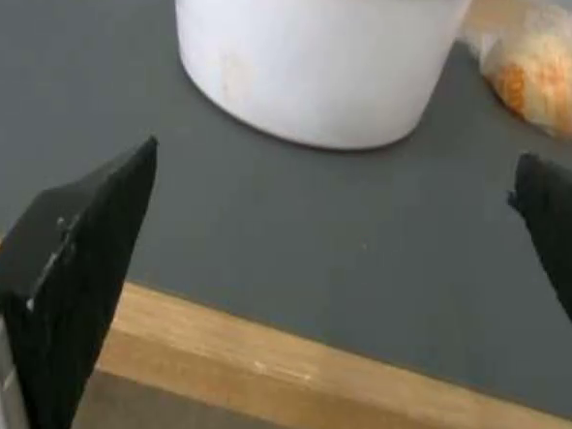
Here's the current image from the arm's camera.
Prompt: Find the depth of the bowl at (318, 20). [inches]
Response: ~9.2 in

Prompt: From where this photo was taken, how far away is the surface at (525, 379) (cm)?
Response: ~19.7 cm

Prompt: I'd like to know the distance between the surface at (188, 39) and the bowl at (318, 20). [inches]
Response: ~3.8 in

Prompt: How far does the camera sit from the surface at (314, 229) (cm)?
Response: ~23.5 cm

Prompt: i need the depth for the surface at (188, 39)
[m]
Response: ~0.290 m

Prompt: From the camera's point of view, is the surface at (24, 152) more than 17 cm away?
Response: Yes

